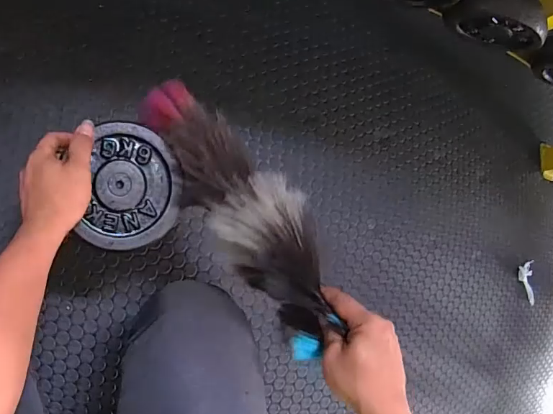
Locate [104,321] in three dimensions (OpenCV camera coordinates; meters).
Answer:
(-0.240, 0.165, 0.584)

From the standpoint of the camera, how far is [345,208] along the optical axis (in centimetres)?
76.3

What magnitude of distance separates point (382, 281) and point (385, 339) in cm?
42.5

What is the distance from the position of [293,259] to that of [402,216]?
0.463m

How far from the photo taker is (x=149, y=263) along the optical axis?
0.617 meters

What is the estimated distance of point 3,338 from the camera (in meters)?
0.265

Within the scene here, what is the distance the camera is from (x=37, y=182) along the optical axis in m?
0.370

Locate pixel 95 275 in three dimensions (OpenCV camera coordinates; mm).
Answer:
(-253, 98, 584)

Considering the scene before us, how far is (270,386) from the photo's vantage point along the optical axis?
0.686 metres

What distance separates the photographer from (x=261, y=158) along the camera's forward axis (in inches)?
27.85

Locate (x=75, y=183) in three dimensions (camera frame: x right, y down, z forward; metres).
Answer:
(-0.184, -0.023, 0.380)

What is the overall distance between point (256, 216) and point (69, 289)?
0.330 metres

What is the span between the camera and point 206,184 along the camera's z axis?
0.424 metres

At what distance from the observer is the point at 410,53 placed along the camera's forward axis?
2.840 ft

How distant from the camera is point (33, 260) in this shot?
1.059 feet
